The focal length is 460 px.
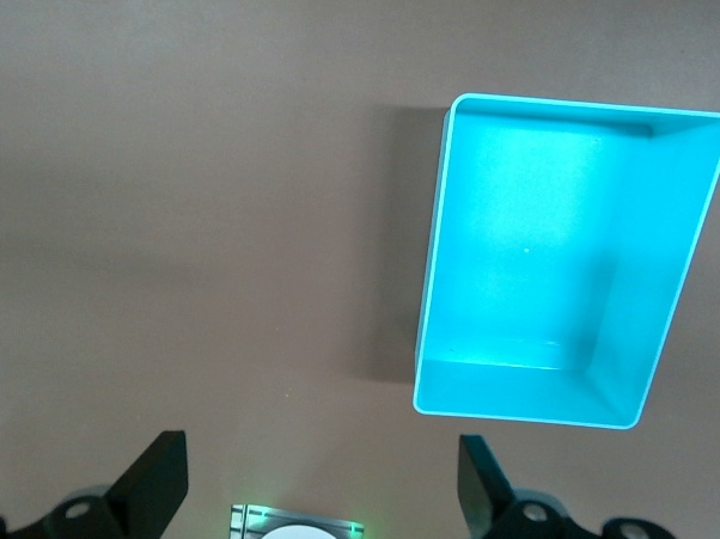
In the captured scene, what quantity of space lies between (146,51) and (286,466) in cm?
54.6

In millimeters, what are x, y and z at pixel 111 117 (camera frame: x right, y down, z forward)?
(-274, -168, 508)

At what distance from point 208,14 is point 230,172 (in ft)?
0.53

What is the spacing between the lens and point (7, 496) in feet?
2.23

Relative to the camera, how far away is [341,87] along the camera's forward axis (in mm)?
492

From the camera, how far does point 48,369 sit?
61.0 cm

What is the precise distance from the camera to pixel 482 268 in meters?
0.55

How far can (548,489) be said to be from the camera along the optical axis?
25.29 inches

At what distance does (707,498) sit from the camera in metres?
0.64

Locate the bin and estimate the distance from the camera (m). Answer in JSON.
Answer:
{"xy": [534, 250], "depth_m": 0.536}

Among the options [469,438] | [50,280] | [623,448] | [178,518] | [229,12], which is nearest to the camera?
[469,438]

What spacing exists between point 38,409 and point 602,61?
2.689ft

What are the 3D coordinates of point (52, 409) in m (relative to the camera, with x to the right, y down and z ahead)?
(-0.426, 0.194, 0.630)

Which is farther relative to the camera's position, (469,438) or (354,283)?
(354,283)

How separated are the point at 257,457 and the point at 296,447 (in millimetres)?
58

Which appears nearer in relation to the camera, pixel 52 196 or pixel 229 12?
pixel 229 12

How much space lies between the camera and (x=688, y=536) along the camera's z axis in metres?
0.66

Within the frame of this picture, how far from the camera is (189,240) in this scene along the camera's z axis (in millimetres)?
548
